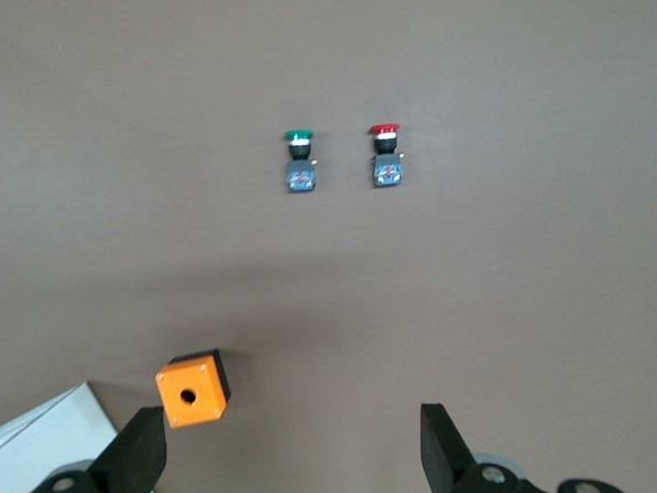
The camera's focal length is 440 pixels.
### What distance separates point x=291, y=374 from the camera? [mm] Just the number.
637

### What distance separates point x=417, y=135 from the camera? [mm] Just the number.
586

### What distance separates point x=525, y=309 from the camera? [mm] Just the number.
613

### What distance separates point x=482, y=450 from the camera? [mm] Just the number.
644

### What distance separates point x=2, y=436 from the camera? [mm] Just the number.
571

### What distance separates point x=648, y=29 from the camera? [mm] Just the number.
560

